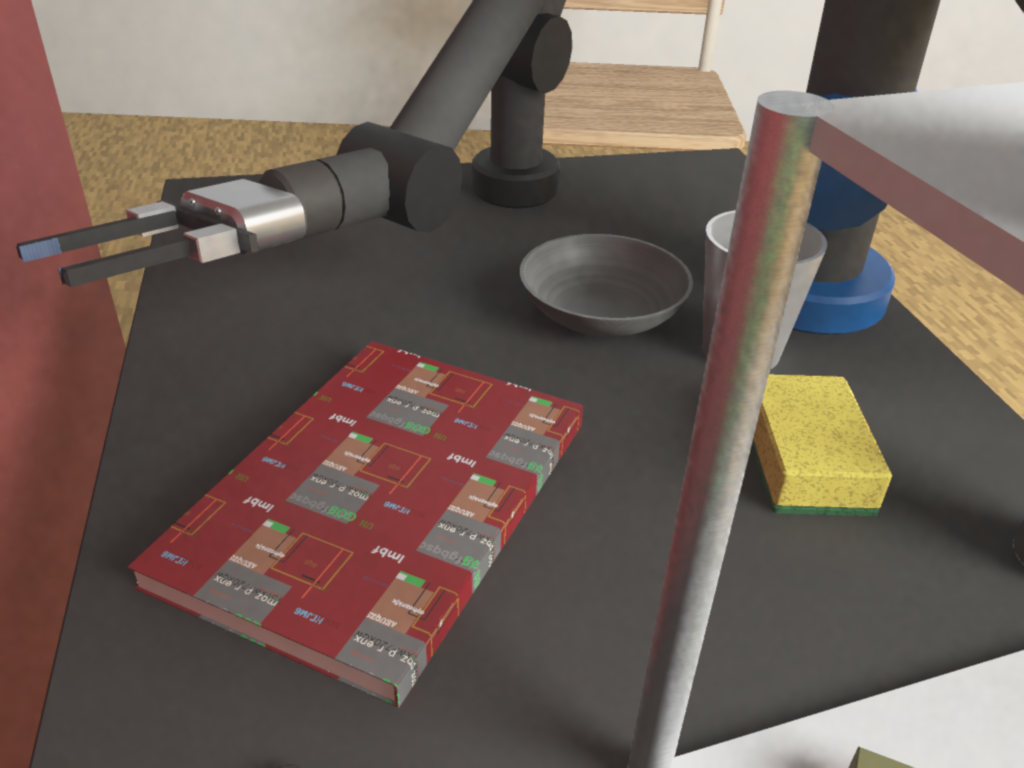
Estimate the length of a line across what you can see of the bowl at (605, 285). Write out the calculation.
Physical size ≈ 13.5 cm
Endpoints: (524, 285), (692, 285)
Apparent size = 692 − 524 = 168 px
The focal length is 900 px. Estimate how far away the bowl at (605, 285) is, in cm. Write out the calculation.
Depth = focal length × physical size ÷ apparent size = 900 × 13.5 ÷ 168 = 72.3 cm
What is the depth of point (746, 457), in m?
0.294
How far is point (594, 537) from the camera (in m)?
0.540
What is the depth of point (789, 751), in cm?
42.1
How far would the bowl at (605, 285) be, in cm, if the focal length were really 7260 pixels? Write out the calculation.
Depth = focal length × physical size ÷ apparent size = 7260 × 13.5 ÷ 168 = 583.4 cm
